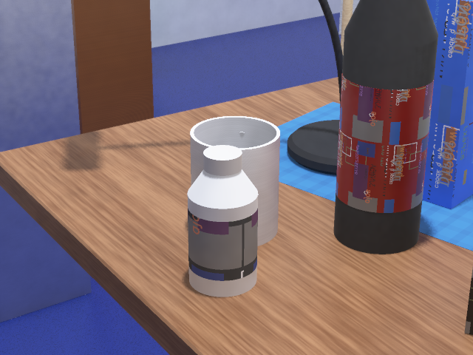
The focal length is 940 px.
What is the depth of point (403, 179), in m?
0.788
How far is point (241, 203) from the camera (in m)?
0.723
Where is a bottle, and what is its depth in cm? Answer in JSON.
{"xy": [222, 225], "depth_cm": 72.5}
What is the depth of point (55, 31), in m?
2.171
